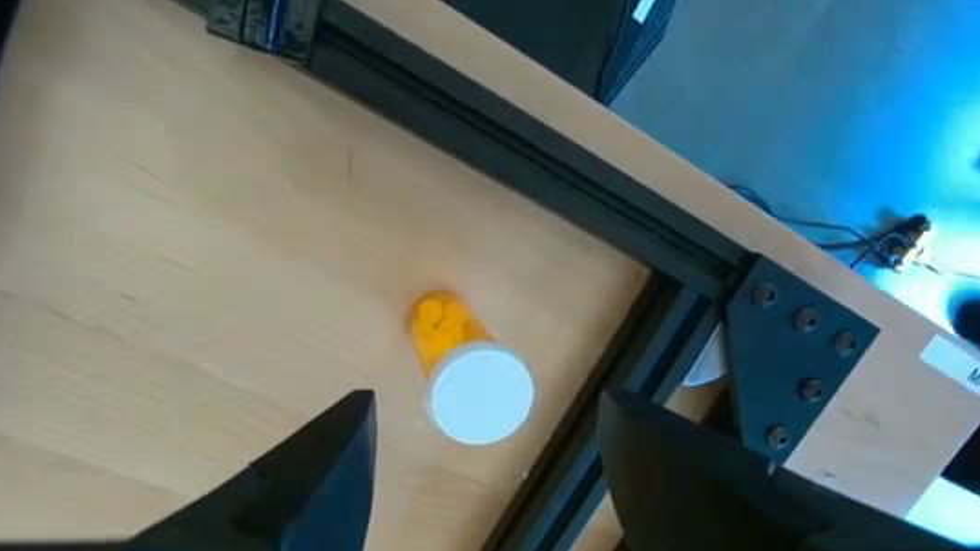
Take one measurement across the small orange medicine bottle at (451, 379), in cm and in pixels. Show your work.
True size ≈ 2.3 cm
Endpoints: (427, 403), (494, 338)
Size in the image = √((494 − 427)² + (403 − 338)²) = 93 px
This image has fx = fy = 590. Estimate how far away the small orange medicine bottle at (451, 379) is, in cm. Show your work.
Distance from the camera = focal length × true size ÷ size in the image = 590 × 2.3 ÷ 93 = 14.6 cm
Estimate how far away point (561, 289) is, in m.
0.210
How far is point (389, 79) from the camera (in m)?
0.161
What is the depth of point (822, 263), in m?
0.224
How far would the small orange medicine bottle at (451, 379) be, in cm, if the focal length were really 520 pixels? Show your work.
Distance from the camera = focal length × true size ÷ size in the image = 520 × 2.3 ÷ 93 = 12.9 cm
